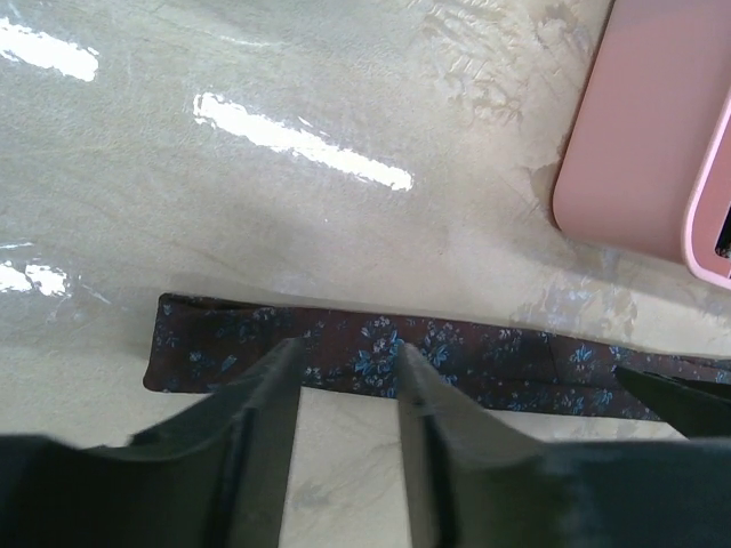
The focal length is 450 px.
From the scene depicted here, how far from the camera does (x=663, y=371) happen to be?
0.334 metres

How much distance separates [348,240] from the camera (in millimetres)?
209

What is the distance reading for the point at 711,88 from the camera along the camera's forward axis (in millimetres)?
185

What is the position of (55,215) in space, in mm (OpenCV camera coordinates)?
(-112, -22, 156)

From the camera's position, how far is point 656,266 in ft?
1.060

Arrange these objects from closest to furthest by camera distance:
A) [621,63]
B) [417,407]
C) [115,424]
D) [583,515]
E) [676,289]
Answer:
[583,515] → [417,407] → [115,424] → [621,63] → [676,289]

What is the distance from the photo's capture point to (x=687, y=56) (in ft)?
0.648

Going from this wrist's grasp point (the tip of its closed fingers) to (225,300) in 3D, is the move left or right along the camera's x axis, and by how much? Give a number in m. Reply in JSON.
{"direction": "left", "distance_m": 0.054}

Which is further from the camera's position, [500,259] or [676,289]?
[676,289]

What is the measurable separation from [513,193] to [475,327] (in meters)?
0.077

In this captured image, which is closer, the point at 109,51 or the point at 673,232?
the point at 109,51

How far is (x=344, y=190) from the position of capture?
0.202 m

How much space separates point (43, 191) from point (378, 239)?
13.3 centimetres

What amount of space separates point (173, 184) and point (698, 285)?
1.277 ft

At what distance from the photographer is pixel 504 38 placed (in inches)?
8.70

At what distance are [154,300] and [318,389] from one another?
0.087 m

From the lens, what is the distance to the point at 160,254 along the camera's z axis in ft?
0.570

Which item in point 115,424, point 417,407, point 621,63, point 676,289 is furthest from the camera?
point 676,289

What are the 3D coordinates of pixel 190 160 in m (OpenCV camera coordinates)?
(-0.070, -0.045, 0.171)

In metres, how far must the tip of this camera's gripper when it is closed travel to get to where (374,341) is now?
0.066

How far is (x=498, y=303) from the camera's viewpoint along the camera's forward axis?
0.855 ft

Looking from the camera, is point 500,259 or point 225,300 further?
point 500,259

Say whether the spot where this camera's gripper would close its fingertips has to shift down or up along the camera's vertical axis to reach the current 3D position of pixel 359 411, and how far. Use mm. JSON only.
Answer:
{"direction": "down", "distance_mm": 46}

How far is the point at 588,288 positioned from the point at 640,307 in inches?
2.54

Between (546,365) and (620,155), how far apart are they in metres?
0.130

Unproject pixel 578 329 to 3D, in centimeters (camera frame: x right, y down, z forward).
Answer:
(13.9, 3.5, 30.0)

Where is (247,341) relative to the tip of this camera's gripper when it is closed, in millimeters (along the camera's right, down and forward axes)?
(-43, 2, 34)
